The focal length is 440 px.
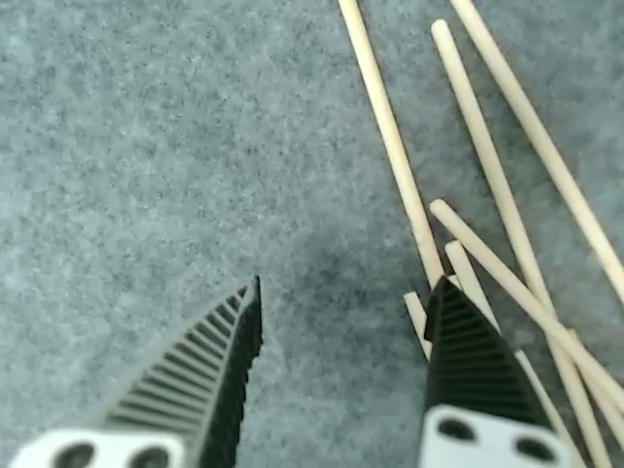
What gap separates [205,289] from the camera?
156 millimetres

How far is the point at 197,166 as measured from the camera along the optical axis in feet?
0.516

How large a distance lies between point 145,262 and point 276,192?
2.05 inches

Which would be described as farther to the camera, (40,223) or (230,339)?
(40,223)

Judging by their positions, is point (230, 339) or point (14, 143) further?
point (14, 143)

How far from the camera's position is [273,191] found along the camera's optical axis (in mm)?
158

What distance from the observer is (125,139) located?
0.157 m

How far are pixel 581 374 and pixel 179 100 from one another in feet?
0.562

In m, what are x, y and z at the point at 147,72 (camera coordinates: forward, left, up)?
(0.158, 0.058, 0.058)

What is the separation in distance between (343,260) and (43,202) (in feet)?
0.352

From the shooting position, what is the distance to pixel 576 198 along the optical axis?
0.160 meters

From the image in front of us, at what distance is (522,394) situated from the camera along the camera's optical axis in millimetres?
83

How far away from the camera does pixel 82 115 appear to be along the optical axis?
0.513 ft

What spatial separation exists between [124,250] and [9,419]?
2.76 inches

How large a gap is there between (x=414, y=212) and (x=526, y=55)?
72mm

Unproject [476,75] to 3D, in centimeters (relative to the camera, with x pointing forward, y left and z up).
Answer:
(16.2, -6.1, 5.9)

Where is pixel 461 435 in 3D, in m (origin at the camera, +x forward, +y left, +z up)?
(0.076, -0.026, -0.034)

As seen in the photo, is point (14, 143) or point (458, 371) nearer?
point (458, 371)

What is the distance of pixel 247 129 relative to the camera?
0.158 metres

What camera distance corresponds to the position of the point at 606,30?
6.46 inches

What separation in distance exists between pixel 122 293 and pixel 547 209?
155mm
